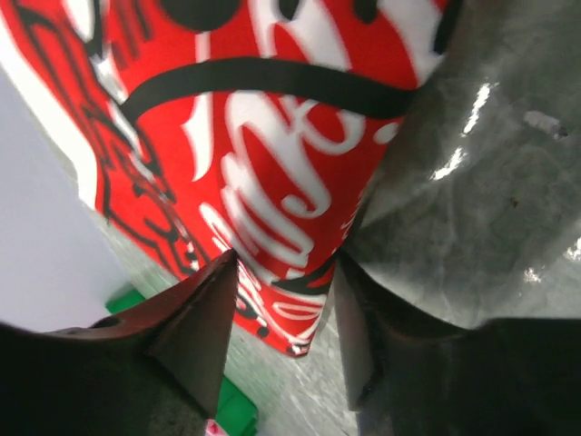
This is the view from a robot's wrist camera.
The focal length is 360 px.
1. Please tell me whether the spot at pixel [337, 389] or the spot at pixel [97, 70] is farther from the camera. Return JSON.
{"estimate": "spot at pixel [337, 389]"}
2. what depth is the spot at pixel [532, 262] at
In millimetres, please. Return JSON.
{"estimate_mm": 92}
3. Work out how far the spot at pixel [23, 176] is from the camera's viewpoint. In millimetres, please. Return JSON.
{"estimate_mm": 427}
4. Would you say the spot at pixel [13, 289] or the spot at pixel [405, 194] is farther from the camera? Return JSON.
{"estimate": "spot at pixel [13, 289]"}
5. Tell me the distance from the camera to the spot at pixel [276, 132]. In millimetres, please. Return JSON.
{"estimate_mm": 87}
